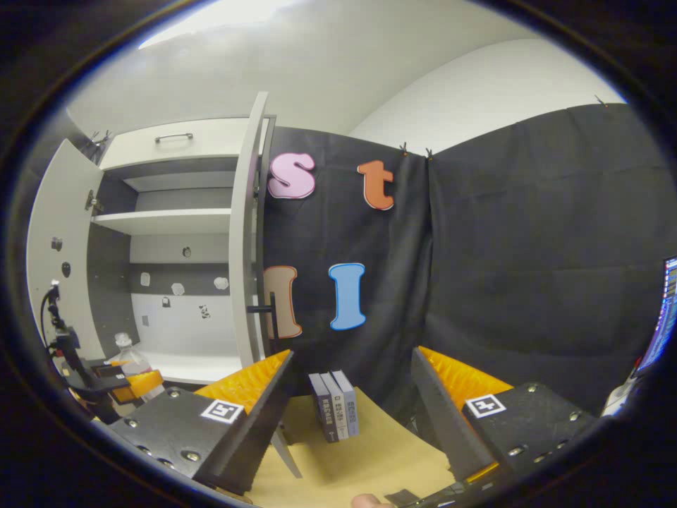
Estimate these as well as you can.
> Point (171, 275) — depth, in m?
0.628 m
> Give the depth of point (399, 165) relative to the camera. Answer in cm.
102.6 cm
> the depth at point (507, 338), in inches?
22.8 in
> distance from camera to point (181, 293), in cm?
63.6 cm
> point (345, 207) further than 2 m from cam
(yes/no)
No
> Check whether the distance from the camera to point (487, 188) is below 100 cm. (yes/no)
Yes
